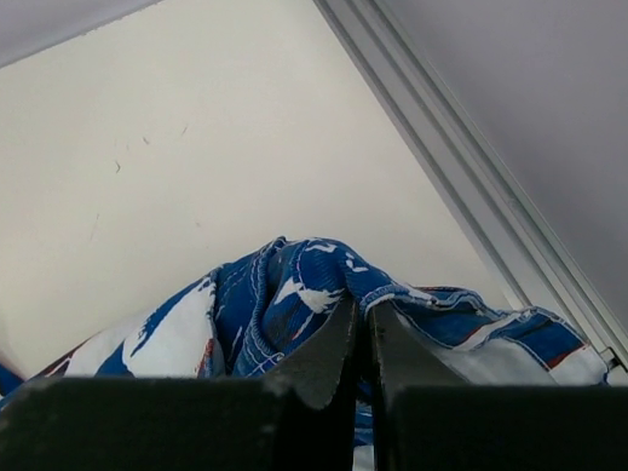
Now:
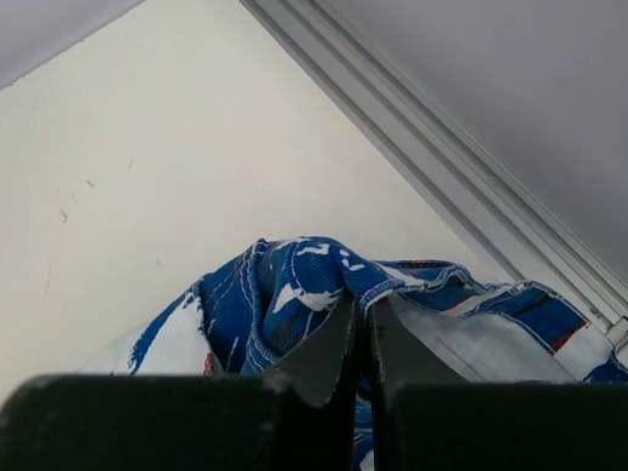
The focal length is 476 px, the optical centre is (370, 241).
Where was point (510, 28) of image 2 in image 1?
[555, 71]
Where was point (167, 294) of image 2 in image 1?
[201, 255]
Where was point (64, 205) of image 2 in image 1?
[119, 156]
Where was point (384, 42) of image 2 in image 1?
[435, 55]
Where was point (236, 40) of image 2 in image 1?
[299, 29]
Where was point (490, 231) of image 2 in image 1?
[503, 249]
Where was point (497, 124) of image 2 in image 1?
[527, 152]
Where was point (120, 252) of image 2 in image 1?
[164, 208]
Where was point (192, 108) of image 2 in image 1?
[249, 86]
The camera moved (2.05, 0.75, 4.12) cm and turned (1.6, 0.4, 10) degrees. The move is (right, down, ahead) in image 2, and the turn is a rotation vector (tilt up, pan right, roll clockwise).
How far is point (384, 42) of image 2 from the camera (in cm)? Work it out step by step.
In image 1: (435, 55)
Lens distortion: small
Without the rotation = (435, 55) rotated by (-1.6, -0.4, -10) degrees = (399, 62)
Parallax in y = 62 − 42 = 20 px
Pixels from centre = 62 − 241 = -179 px
Depth = (focal length × move down − pixels from centre × move ahead) ÷ parallax = (476 × 0.75 − (-179) × 4.12) ÷ 20 = (357 − (-737.48)) ÷ 20 = 1094.48 ÷ 20 = 54.7 cm
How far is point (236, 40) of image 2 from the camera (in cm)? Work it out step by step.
In image 1: (299, 29)
Lens distortion: small
Without the rotation = (299, 29) rotated by (-1.6, -0.4, -10) degrees = (262, 60)
Parallax in x = 262 − 236 = 26 px
Pixels from centre = 262 − 370 = -108 px
Depth = (focal length × move right − pixels from centre × move ahead) ÷ parallax = (476 × 2.05 − (-108) × 4.12) ÷ 26 = (975.8 − (-444.96)) ÷ 26 = 1420.76 ÷ 26 = 54.6 cm
